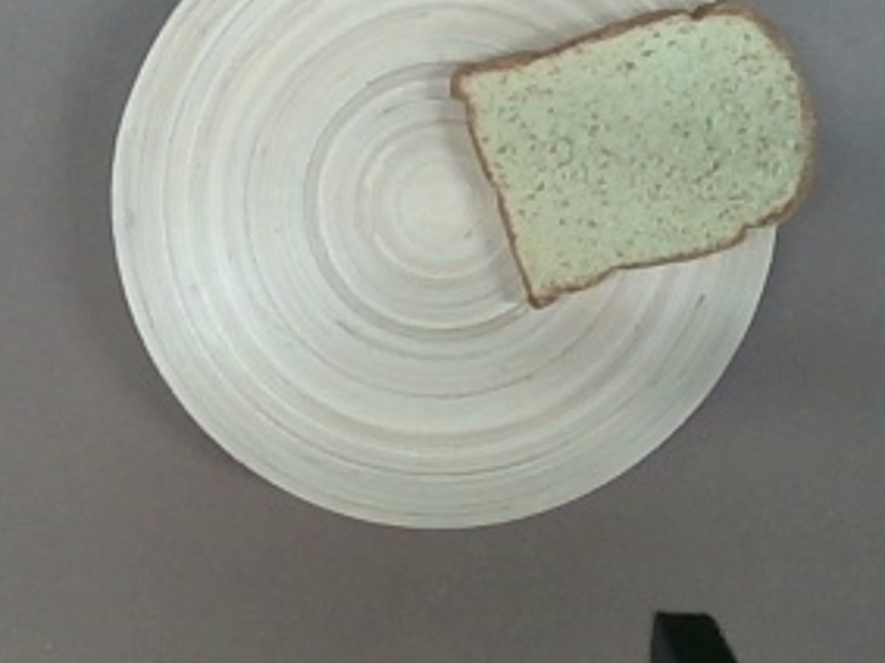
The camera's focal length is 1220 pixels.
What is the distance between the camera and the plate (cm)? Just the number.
57.3
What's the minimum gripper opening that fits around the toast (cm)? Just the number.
14.2
